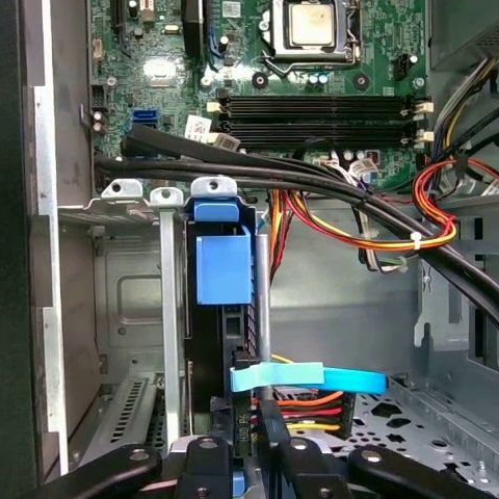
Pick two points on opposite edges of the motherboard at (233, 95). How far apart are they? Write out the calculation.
True span ≈ 24.3 cm
Endpoints: (90, 95), (425, 95)
Span in the image = 425 - 90 = 335 px
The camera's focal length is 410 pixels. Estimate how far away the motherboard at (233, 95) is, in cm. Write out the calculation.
Depth = focal length × true span / span in the image = 410 × 24.3 / 335 = 29.7 cm
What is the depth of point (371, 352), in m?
0.323
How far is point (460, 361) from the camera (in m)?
0.278
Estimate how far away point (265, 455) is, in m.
0.123
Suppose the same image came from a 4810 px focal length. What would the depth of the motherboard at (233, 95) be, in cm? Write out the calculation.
Depth = focal length × true span / span in the image = 4810 × 24.3 / 335 = 348.9 cm
